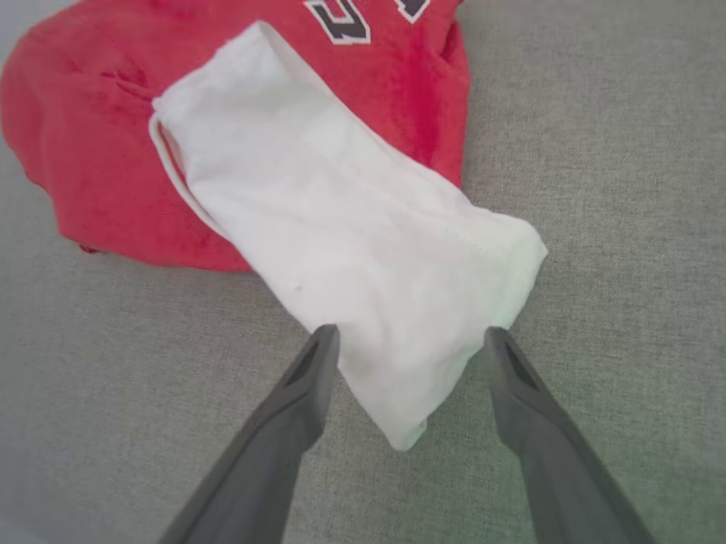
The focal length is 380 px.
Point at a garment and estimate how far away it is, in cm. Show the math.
Location: (384, 259)
Edges: (219, 50), (475, 351)
Size in the image = √((475 - 219)² + (351 - 50)²) = 395 px
Physical size ≈ 11.9 cm
Depth = focal length · physical size / size in the image = 380 · 11.9 / 395 = 11.4 cm
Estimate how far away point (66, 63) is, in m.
0.16
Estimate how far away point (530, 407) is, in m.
0.08
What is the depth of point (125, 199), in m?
0.16
